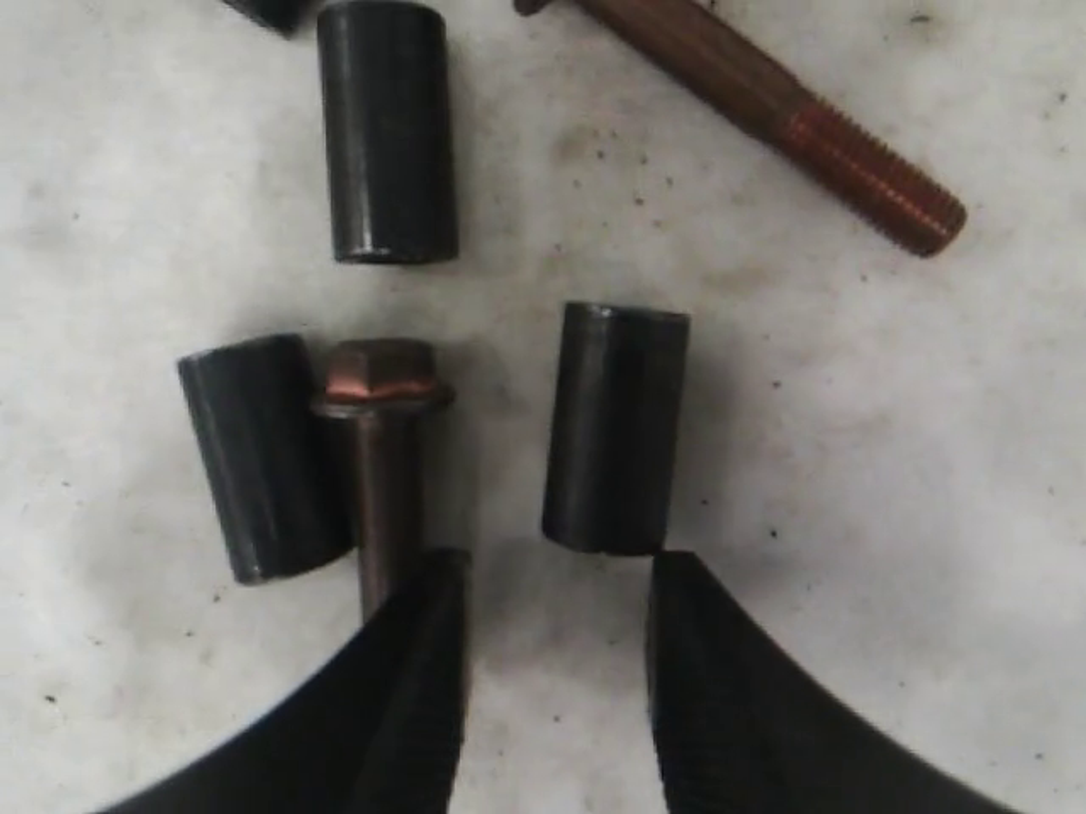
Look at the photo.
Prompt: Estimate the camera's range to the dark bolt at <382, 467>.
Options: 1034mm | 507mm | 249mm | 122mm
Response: 122mm

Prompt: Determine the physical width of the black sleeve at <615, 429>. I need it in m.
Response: 0.017m

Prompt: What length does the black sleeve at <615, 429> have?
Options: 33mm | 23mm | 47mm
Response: 33mm

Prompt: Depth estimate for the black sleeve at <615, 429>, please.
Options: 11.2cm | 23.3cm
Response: 11.2cm

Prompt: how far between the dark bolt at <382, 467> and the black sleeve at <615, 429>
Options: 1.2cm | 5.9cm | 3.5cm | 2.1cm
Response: 3.5cm

